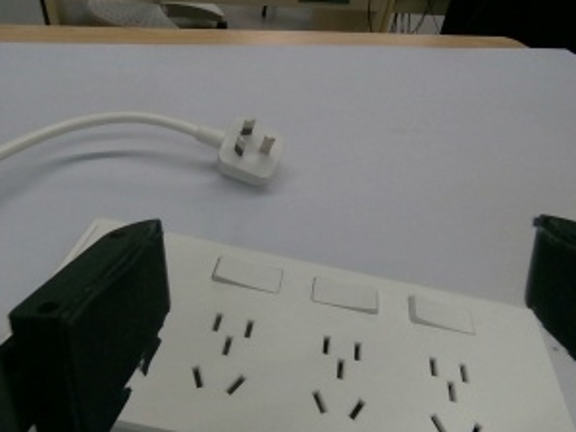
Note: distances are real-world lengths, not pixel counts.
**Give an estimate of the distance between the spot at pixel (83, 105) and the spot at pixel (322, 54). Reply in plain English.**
Between the spot at pixel (83, 105) and the spot at pixel (322, 54), the distance is 25.3cm.

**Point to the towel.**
This photo doesn't show any towel.

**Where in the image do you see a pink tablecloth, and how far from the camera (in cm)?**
This photo doesn't show any pink tablecloth.

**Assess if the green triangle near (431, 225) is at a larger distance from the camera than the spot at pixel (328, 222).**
I can't see the green triangle here.

